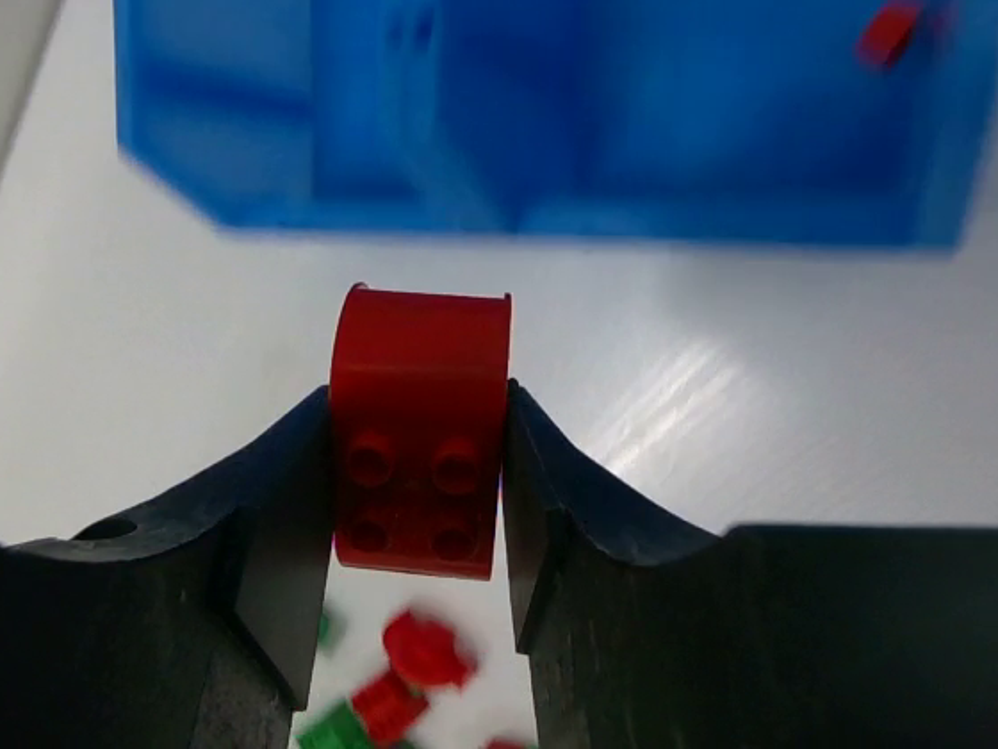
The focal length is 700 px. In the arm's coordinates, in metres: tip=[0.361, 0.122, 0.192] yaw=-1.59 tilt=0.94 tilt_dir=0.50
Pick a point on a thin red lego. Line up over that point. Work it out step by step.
Thin red lego: pixel (417, 393)
Spot straight below the gripper: (419, 405)
Offset right in the picture ≈ 0.013 m
Offset up in the picture ≈ 0.007 m
Picture right, in the arm's axes = (cos(yaw), sin(yaw)) = (cos(-1.59), sin(-1.59)) = (-0.019, -1.000)
Picture up, in the arm's axes = (-sin(yaw), cos(yaw)) = (1.000, -0.019)
Move = offset right × picture right + offset up × picture up = 0.013 × (-0.019, -1.000) + 0.007 × (1.000, -0.019) = (0.007, -0.013) m
Target = tip + move = (0.361, 0.122) + (0.007, -0.013) = (0.368, 0.109) m
Length of the move = √(0.007² + (-0.013)²) = 0.015 m
Lined up before moving (within 0.02 m)? 0.015 < 0.02, so yes
